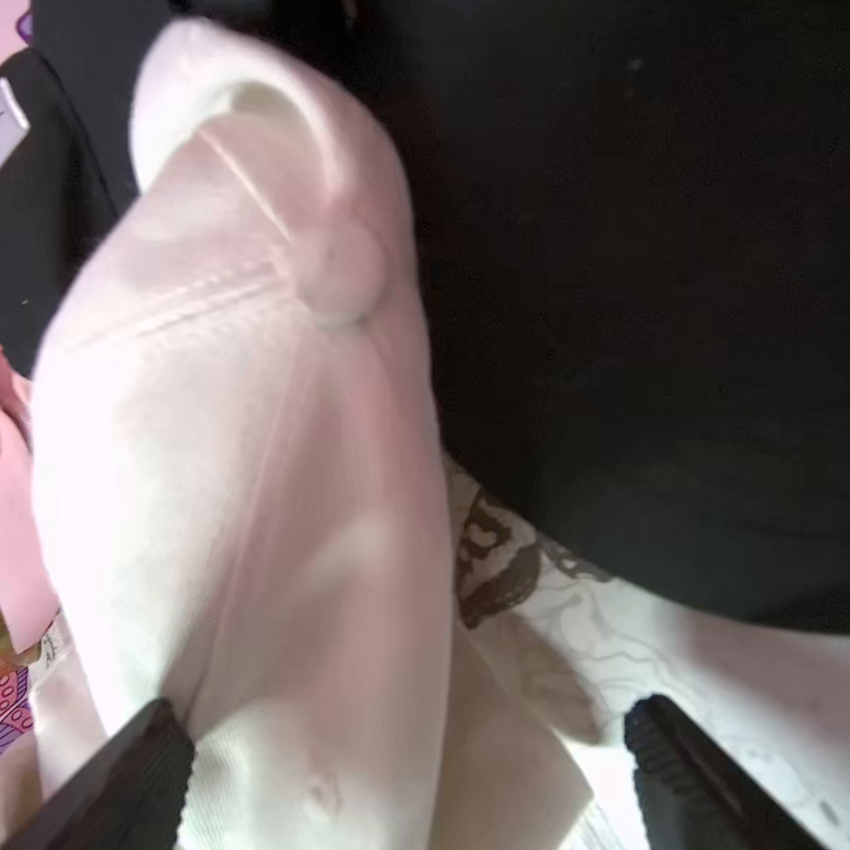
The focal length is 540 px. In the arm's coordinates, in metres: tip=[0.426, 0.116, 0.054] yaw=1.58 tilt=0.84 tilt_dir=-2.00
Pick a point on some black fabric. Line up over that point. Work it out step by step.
Black fabric: at (800, 197)
Spot straight below the gripper: (407, 732)
Offset right in the image: about 0.045 m
Offset up in the image: about 0.082 m
Image right, in the arm's axes = (cos(yaw), sin(yaw)) = (cos(1.58), sin(1.58)) = (-0.009, 1.000)
Image up, in the arm's axes = (-sin(yaw), cos(yaw)) = (-1.000, -0.009)
Move = offset right * image right + offset up * image up = 0.045 * (-0.009, 1.000) + 0.082 * (-1.000, -0.009) = (-0.082, 0.044) m
New position = tip + move = (0.426, 0.116) + (-0.082, 0.044) = (0.344, 0.160) m
Distance to move = sqrt((-0.082)^2 + 0.044^2) = 0.093 m
Lined up before moving (within 0.02 m)? 0.093 >= 0.02, so no
